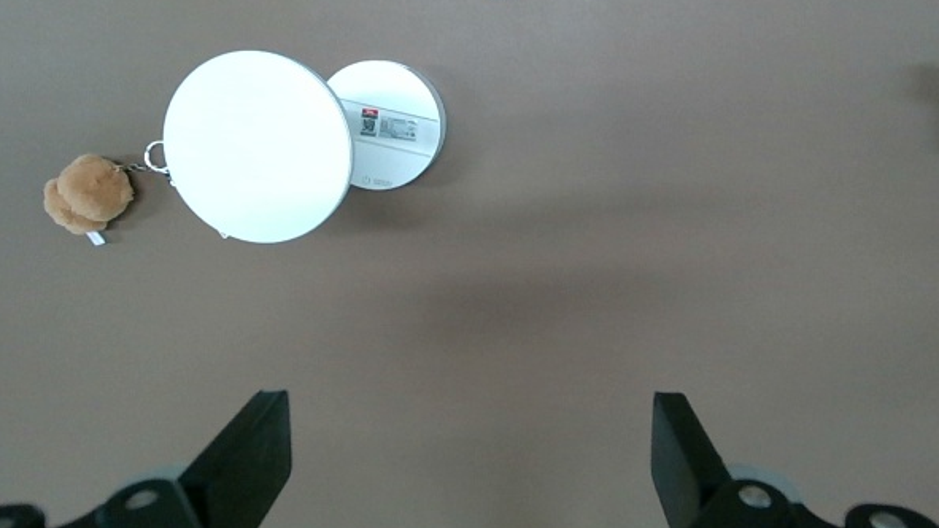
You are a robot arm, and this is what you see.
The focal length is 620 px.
**Question:** left or right to line up w/ the white disc @ column 396, row 112?
A: left B: right
**Answer:** A

**Question:** Project the fingertip-to-white disc @ column 396, row 112 vector onto the approach axis: how long is it?
A: 239 millimeters B: 405 millimeters
**Answer:** B

**Question:** From the camera's perspective on the wrist, up or down to point at the white disc @ column 396, row 112?
A: down B: up
**Answer:** B

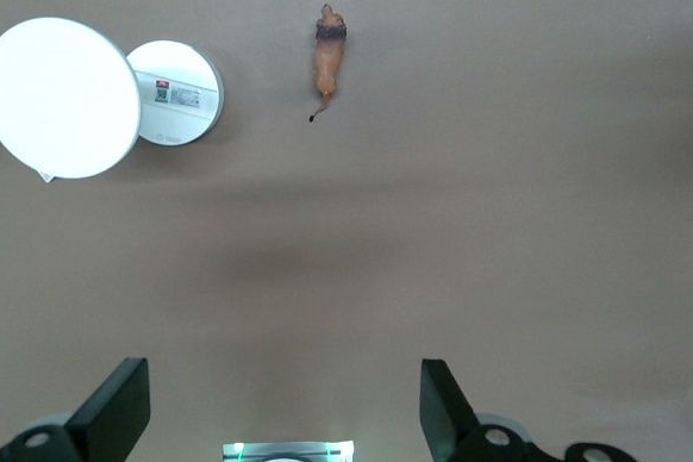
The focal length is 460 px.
**Question:** left or right to line up w/ the white disc @ column 58, row 86?
A: right B: left
**Answer:** B

**Question:** Project the fingertip-to-white disc @ column 58, row 86 vector onto the approach axis: how long is it?
A: 32 millimeters B: 57 millimeters C: 102 millimeters D: 182 millimeters
**Answer:** D

**Question:** From the camera's perspective on the wrist, up or down to point at the white disc @ column 58, row 86?
A: up B: down
**Answer:** A

